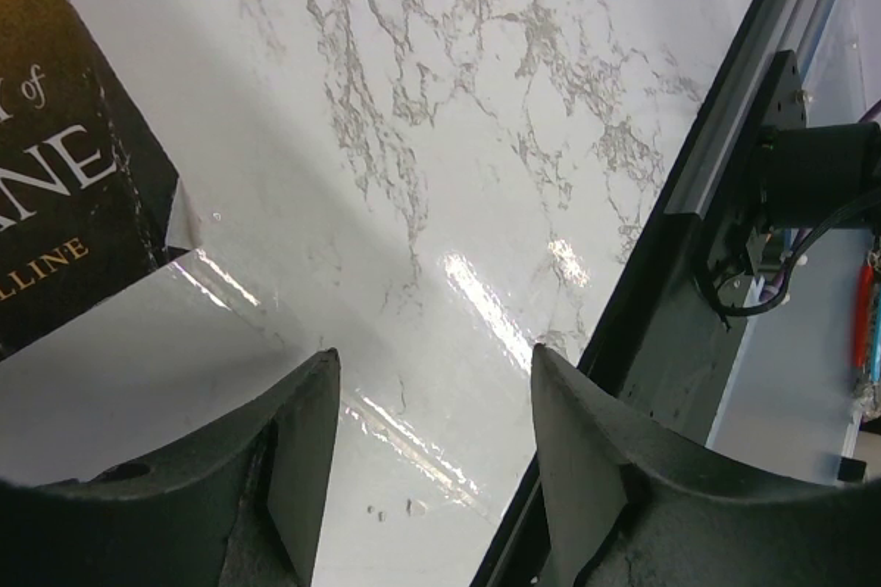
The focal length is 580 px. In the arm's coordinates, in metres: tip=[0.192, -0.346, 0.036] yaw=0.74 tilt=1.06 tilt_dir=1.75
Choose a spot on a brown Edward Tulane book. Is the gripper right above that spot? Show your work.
Brown Edward Tulane book: at (68, 175)
Spot straight below the gripper: (369, 352)
Gap right in the image ~ -0.081 m
Gap up in the image ~ 0.039 m
Image right, in the arm's axes = (cos(yaw), sin(yaw)) = (cos(0.74), sin(0.74)) = (0.738, 0.674)
Image up, in the arm's axes = (-sin(yaw), cos(yaw)) = (-0.674, 0.738)
Move = gap right * image right + gap up * image up = -0.081 * (0.738, 0.674) + 0.039 * (-0.674, 0.738) = (-0.086, -0.026) m
Goal = tip + move = (0.192, -0.346) + (-0.086, -0.026) = (0.106, -0.372) m
Distance to move = sqrt((-0.086)**2 + (-0.026)**2) = 0.090 m
Lined up (within 0.02 m)? 0.090 >= 0.02, so no
